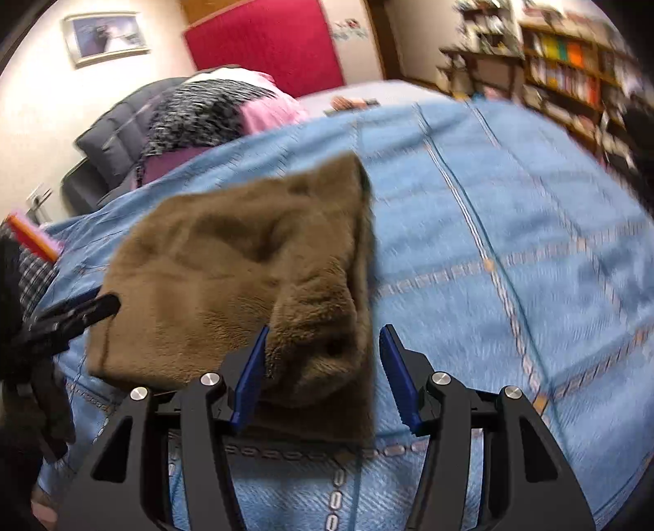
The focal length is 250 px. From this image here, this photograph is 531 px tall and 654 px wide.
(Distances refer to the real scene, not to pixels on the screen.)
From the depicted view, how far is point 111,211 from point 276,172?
57.8cm

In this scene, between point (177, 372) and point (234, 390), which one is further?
point (177, 372)

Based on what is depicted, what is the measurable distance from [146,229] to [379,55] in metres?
4.064

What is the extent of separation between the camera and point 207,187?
0.457 metres

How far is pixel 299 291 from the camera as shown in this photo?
0.378 ft

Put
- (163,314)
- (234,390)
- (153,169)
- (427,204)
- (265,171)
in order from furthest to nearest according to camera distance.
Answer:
(153,169) → (265,171) → (427,204) → (163,314) → (234,390)

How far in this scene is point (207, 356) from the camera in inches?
4.80

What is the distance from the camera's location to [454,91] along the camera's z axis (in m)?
2.311

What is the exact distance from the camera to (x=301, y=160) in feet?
1.403

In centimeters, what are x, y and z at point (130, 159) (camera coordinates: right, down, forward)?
(-123.7, -67.3, 112.6)

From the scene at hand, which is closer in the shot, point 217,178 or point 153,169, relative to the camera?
point 217,178

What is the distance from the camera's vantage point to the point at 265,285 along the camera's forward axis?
0.489 feet

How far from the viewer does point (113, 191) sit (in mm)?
996

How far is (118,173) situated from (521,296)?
1732 millimetres

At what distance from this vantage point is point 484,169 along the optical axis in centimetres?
29.0

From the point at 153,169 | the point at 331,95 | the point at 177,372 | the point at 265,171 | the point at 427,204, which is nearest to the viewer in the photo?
the point at 177,372

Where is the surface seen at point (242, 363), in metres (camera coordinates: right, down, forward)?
(-0.031, 0.037, 0.085)

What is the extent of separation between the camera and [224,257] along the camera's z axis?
186 millimetres

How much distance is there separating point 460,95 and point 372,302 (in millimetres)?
3426

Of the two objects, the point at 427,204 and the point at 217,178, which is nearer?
the point at 427,204

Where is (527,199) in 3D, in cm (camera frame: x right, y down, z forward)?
(24.8, -8.3, 23.1)

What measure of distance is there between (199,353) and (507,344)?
20.6cm

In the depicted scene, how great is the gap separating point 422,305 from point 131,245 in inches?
12.11
